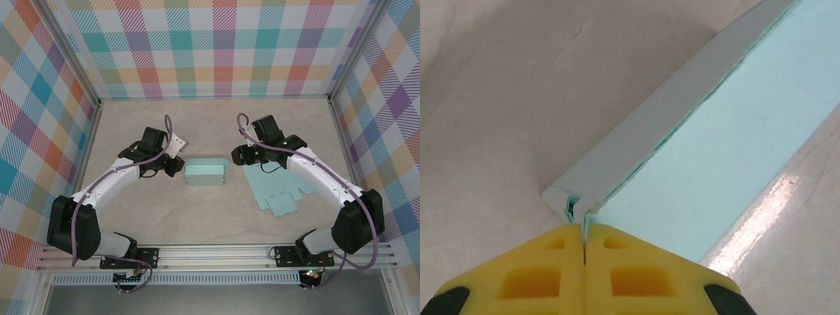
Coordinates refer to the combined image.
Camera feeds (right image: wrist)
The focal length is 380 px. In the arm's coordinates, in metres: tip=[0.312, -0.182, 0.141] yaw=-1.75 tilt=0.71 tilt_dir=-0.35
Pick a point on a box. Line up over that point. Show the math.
Box: pixel (739, 112)
Where the gripper would land: (552, 218)
Offset right in the image ≈ 0.055 m
Offset up in the image ≈ 0.038 m
Image right, in the arm's axes = (cos(yaw), sin(yaw)) = (cos(-1.75), sin(-1.75)) = (-0.178, -0.984)
Image up, in the arm's axes = (-sin(yaw), cos(yaw)) = (0.984, -0.178)
Move = offset right * image right + offset up * image up = 0.055 * (-0.178, -0.984) + 0.038 * (0.984, -0.178) = (0.028, -0.061) m
New position = tip + move = (0.312, -0.182) + (0.028, -0.061) = (0.340, -0.243) m
Length of the move = sqrt(0.028^2 + (-0.061)^2) = 0.067 m
Lined up already (within 0.02 m)? 0.067 >= 0.02, so no
